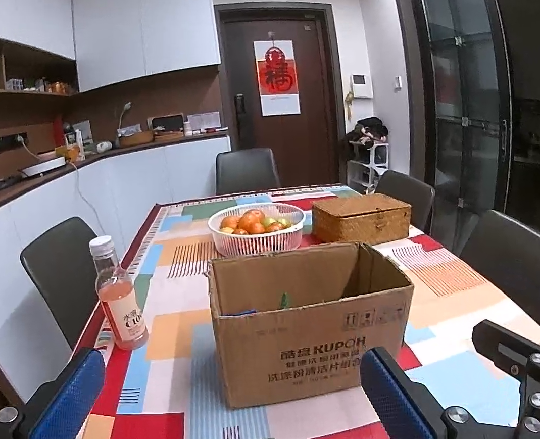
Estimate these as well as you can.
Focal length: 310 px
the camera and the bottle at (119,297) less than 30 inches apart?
Yes.
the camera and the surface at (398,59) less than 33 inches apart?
No.
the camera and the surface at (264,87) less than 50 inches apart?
No.
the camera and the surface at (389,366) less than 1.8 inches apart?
No.
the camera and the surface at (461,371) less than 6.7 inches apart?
No.
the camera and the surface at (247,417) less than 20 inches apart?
Yes.
